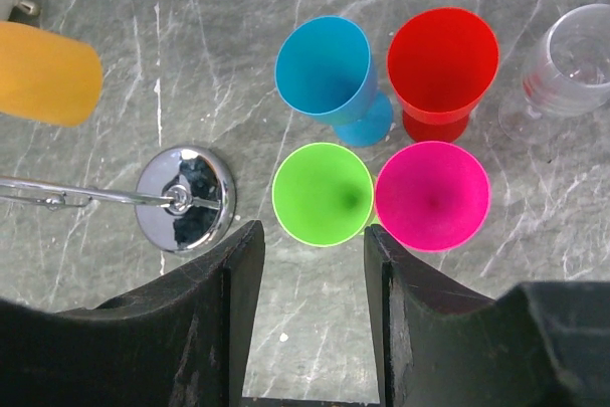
**Taking error as where the robot ended minus where it should be, in image x increasing rightward: if it should be at the blue cup at x=325, y=67 but ended at the red cup at x=443, y=58, is the error negative or positive?**
positive

**If you edit the photo so the red cup at x=443, y=58 and the blue cup at x=325, y=67 trade places, would the blue cup at x=325, y=67 then be on the right or left of the red cup at x=443, y=58?**
right

